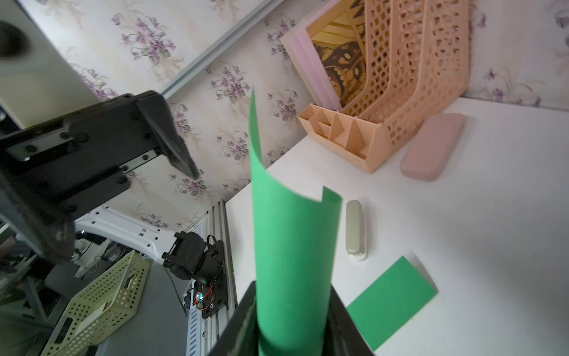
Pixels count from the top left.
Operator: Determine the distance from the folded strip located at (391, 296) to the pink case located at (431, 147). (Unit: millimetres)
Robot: roughly 280 millimetres
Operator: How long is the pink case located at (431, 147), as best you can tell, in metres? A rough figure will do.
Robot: roughly 0.16 metres
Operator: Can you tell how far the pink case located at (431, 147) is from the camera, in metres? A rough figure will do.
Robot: roughly 0.41 metres
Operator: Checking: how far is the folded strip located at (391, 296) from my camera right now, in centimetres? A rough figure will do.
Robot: roughly 30 centimetres
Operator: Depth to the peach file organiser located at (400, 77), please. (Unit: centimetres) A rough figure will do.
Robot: roughly 51 centimetres
